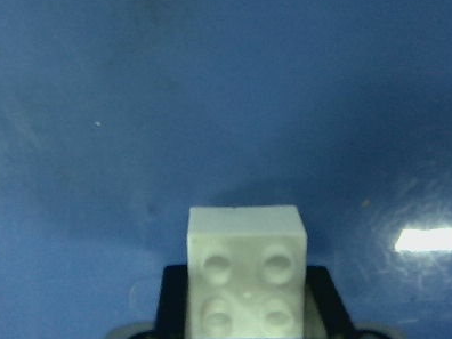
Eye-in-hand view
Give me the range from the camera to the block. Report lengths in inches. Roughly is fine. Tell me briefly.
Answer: Roughly 6 inches.
